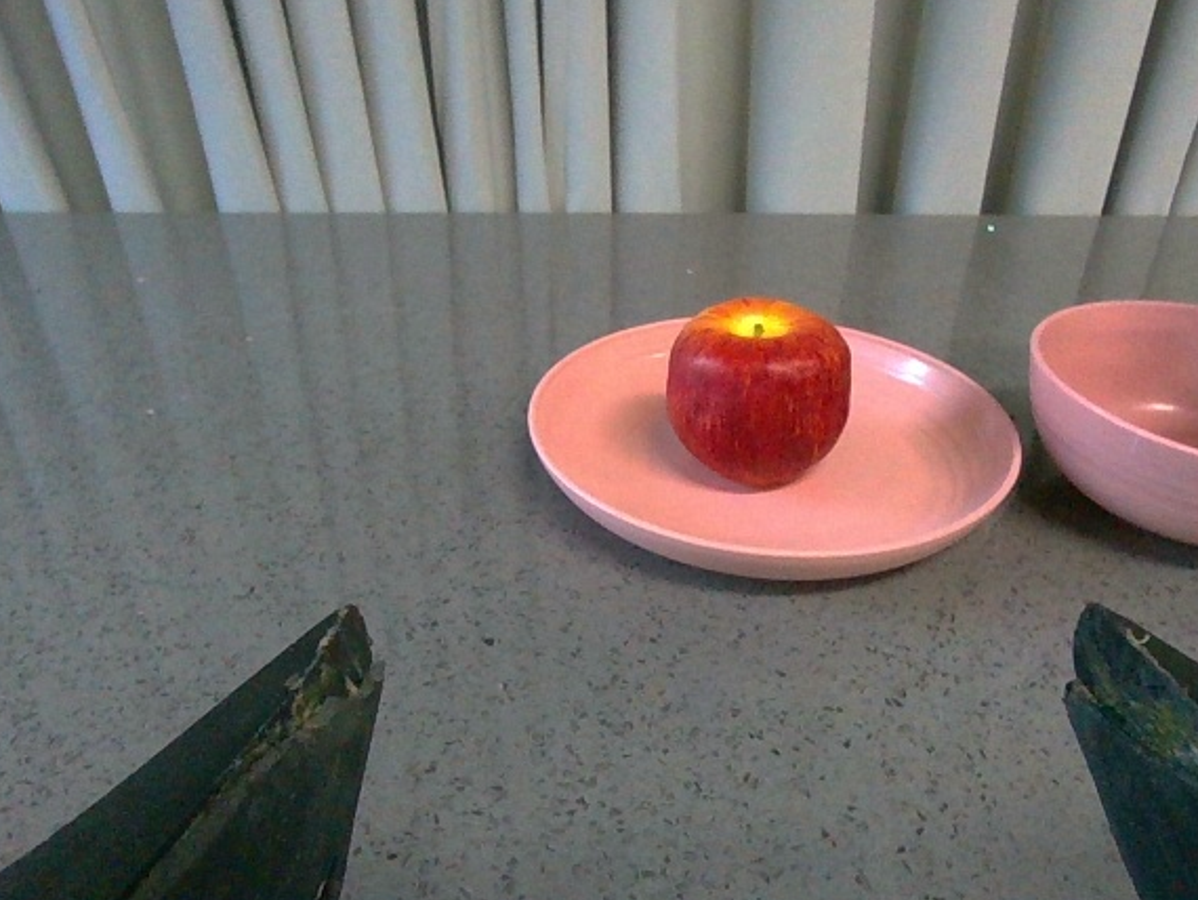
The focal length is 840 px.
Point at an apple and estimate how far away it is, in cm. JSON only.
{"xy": [761, 366], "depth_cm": 29.7}
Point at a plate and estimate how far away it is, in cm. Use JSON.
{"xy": [923, 461], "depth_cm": 34.9}
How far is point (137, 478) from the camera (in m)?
0.349
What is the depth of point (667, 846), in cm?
20.4
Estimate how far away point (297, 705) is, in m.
0.079
